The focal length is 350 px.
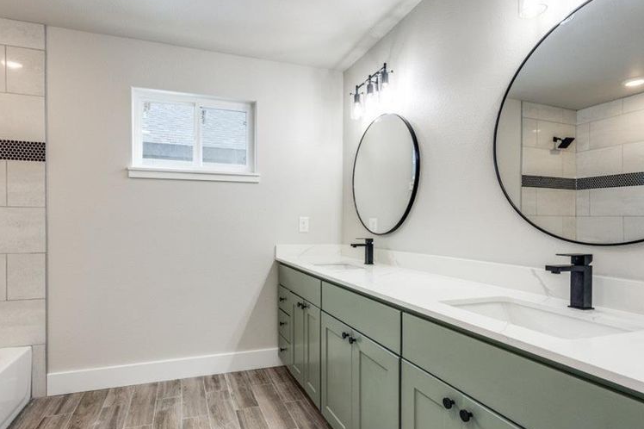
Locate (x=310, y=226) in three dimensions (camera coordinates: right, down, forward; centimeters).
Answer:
(-10, 10, 285)

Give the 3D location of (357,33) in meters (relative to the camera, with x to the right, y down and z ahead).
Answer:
(0.23, -1.20, 2.38)

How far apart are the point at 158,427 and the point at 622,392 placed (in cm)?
205

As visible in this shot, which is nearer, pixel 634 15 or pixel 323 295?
pixel 634 15

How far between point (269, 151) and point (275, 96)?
1.45ft

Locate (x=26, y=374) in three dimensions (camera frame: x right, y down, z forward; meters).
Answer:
(-1.84, 0.99, 2.05)

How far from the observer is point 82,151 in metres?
2.28

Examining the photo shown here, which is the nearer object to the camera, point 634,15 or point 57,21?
point 634,15

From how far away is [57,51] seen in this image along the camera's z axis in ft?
7.34

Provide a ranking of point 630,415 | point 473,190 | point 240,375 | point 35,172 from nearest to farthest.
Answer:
point 630,415, point 473,190, point 35,172, point 240,375

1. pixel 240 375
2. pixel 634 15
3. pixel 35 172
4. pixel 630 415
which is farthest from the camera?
pixel 240 375

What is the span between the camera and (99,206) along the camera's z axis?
7.58 feet

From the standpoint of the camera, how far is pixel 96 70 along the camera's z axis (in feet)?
7.62

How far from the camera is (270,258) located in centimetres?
273

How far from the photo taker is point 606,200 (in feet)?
3.89

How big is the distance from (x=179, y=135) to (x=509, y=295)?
2346 millimetres

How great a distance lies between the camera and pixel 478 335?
970 millimetres

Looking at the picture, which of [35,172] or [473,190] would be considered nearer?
[473,190]

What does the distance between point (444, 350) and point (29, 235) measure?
251 cm

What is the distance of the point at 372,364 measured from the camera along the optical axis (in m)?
1.43

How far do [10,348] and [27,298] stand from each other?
0.31m

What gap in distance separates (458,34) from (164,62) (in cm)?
194

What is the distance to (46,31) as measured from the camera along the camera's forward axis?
221 centimetres
